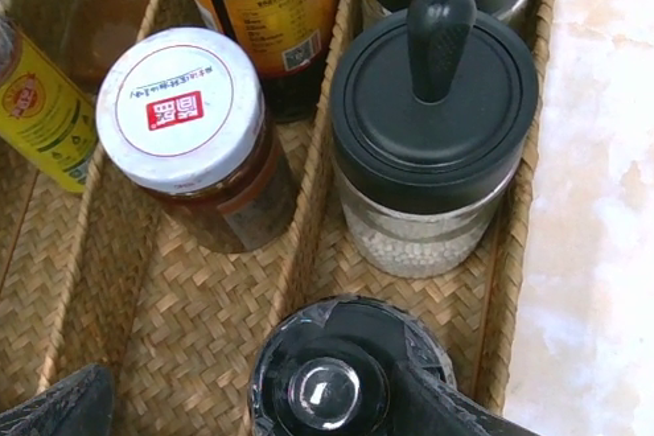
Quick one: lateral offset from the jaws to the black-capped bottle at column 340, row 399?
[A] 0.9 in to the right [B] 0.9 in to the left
A
